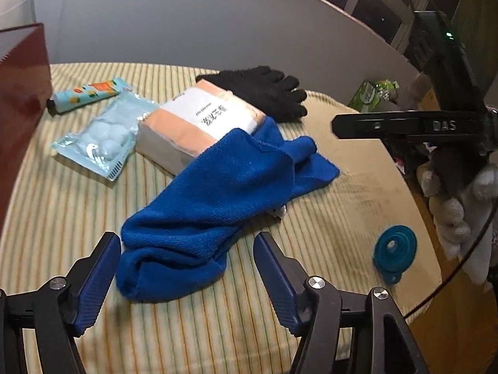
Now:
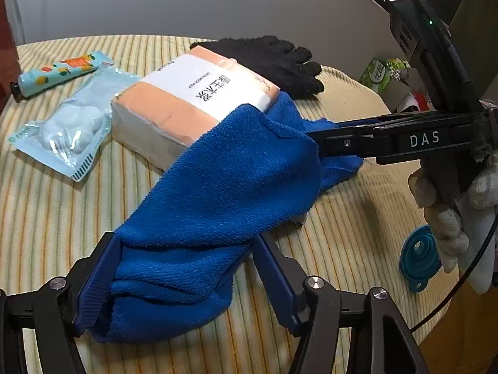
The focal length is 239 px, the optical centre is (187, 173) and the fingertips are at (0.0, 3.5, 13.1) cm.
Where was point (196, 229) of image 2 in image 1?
[201, 211]
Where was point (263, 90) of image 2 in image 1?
[252, 116]
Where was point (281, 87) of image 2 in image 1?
[267, 113]
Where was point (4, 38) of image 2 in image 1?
[42, 62]
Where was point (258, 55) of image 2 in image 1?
[251, 85]
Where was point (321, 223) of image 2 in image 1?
[297, 219]
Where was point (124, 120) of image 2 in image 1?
[148, 137]
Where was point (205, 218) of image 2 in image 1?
[207, 204]
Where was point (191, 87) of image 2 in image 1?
[198, 114]
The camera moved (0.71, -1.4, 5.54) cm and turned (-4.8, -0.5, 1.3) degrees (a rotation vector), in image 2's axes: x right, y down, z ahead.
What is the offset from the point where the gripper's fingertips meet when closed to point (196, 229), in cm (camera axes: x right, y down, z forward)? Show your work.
Same point in image 1: (201, 211)
Lens distortion: small
Corrected for the turn = (201, 211) rotated by (4.8, 0.5, -1.3) degrees = (204, 190)
Parallax in y = 190 − 229 = -39 px
Pixels from centre = 190 − 173 = 17 px
Depth = (focal length × move down − pixels from centre × move ahead) / parallax = (239 × (-1.4) − 17 × 5.54) / (-39) = (-334.6 − 94.18) / (-39) = -428.78 / (-39) = 11.0 cm
Right of the camera = (x − centre x) × depth / focal length = (196 − 187) × 11.0 / 239 = 0.4 cm
Down from the camera = (y − centre y) × depth / focal length = (229 − 173) × 11.0 / 239 = 2.6 cm
Offset = (right, down, depth) − fingertips = (0.4, 2.6, 11.0) − (0.0, 3.5, 13.1) = (0.4, -0.9, -2.1) cm
Would closing now pinch that exact spot? maybe
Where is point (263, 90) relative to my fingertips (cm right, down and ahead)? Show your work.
Same point in image 1: (252, 116)
Lens distortion: small
Corrected for the turn = (252, 116) rotated by (4.8, 0.5, -1.3) degrees = (254, 93)
Parallax in x = 254 − 263 = -9 px, too small to triangulate
Estimated depth ≈ 17.0 cm
Right of the camera ≈ 5.9 cm
Down from the camera ≈ -6.4 cm
Offset = (right, down, depth) − fingertips = (5.9, -6.4, 17.0) − (0.0, 3.5, 13.1) = (5.9, -9.9, 3.9) cm
Would closing now pinch that exact spot? no
